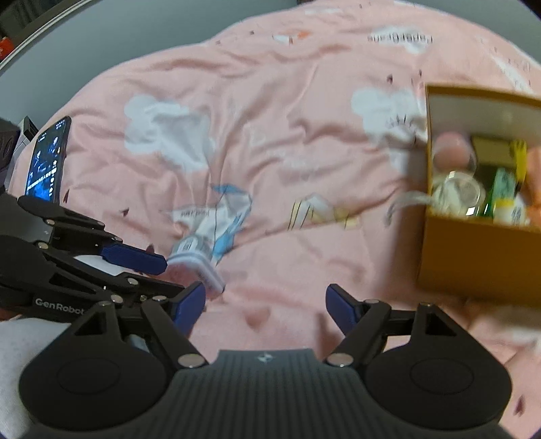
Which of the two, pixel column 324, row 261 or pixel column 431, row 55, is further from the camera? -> That's pixel column 431, row 55.
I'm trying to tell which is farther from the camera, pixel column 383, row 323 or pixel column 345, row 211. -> Pixel column 345, row 211 sits farther back.
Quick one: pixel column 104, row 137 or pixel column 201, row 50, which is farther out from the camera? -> Pixel column 201, row 50 is further away.
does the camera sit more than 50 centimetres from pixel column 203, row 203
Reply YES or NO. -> NO
